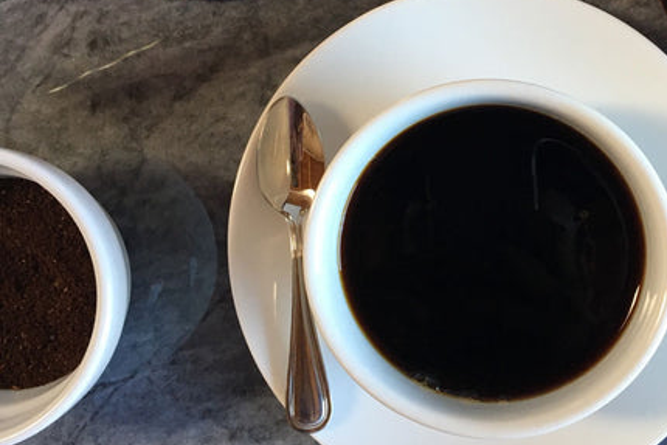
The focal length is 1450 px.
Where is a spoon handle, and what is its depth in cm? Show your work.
Pixel: (304, 355)
Endpoints: (292, 219), (311, 431)
Size in the image = sqrt((311 - 292)**2 + (431 - 219)**2) = 213 px
Physical size ~ 6.2 cm
Distance from the camera = focal length * physical size / size in the image = 1450 * 6.2 / 213 = 42.2 cm
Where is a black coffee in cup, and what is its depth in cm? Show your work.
Pixel: (492, 253)
Endpoints: (343, 228), (641, 275)
Size in the image = sqrt((641 - 343)**2 + (275 - 228)**2) = 302 px
Physical size ~ 8.6 cm
Distance from the camera = focal length * physical size / size in the image = 1450 * 8.6 / 302 = 41.3 cm
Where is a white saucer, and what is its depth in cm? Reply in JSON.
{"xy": [556, 64], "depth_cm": 42.6}
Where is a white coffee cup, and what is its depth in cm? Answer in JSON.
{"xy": [577, 389], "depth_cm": 39.3}
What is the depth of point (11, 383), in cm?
44.5
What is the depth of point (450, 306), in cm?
41.9
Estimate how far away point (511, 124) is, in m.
0.406
